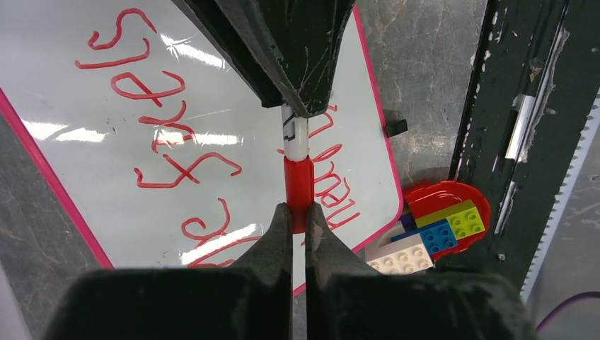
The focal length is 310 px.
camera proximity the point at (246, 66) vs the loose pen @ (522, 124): the point at (246, 66)
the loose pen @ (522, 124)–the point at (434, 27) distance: 143 mm
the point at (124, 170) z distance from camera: 209 mm
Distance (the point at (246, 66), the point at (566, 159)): 385 mm
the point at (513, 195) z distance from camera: 352 mm
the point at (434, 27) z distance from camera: 308 mm
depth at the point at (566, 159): 332 mm
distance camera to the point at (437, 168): 360 mm
